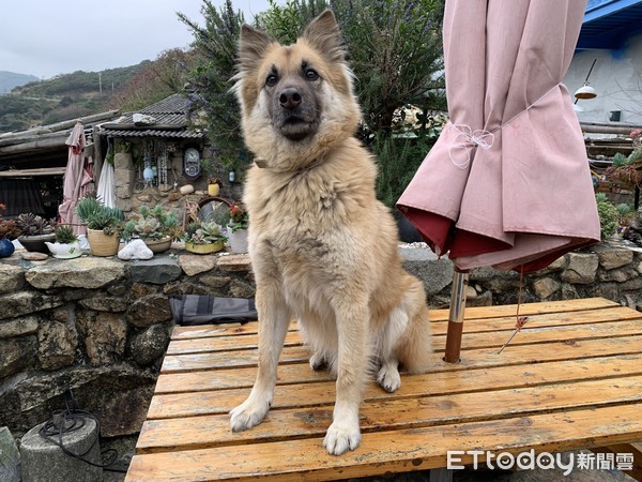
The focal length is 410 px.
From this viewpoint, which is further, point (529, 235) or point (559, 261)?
point (559, 261)

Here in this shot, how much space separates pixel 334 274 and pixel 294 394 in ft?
2.03

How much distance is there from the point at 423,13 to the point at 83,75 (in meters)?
40.0

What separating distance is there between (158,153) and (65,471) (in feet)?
23.2

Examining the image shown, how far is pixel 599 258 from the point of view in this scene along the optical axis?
135 inches

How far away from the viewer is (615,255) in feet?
11.2

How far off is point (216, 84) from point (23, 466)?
3841mm

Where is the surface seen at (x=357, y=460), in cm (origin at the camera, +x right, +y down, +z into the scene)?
(12, 73, 139)

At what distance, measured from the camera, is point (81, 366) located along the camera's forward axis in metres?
3.02

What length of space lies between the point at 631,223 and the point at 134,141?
8.58 meters

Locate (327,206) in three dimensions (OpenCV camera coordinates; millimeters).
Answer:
(27, -134, 1593)

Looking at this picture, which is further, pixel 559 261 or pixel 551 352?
pixel 559 261

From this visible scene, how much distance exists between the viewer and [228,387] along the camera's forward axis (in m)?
1.85

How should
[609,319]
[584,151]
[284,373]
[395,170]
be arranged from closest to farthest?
[584,151] < [284,373] < [609,319] < [395,170]

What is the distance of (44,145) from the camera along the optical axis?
9.82m

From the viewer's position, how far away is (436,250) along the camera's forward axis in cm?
183

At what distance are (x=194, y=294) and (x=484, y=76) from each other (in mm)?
2417

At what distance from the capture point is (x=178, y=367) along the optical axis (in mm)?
2018

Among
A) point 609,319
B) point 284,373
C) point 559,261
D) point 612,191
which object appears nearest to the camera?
point 284,373

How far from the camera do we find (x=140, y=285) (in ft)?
9.96

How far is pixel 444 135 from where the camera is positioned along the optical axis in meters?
1.72

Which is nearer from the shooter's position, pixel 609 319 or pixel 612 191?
pixel 609 319

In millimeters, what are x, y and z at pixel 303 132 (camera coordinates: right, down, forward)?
(-71, -434, 1651)
